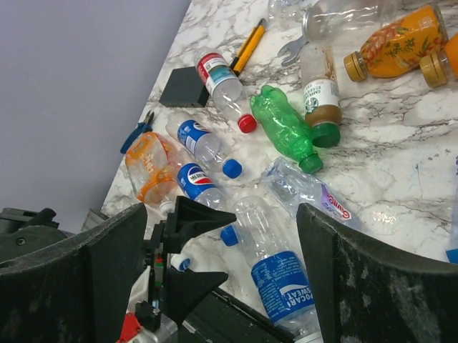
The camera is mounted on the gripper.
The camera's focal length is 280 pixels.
A case fits the blue cap at [232, 168] snugly. Would there be room to spare if the green bottle at [287, 130] were put in it instead?
a. yes b. no
b.
If the green bottle at [287, 130] and the blue cap at [232, 168] were each laid flat in a case, which would need the longer case, the blue cap at [232, 168] or the green bottle at [287, 130]?
a. the blue cap b. the green bottle
b.
If objects were handed over in order from the top of the image to the bottom, which of the blue cap at [232, 168] or the blue-capped bottle at [279, 275] would be handed over first?
a. the blue-capped bottle b. the blue cap
b.
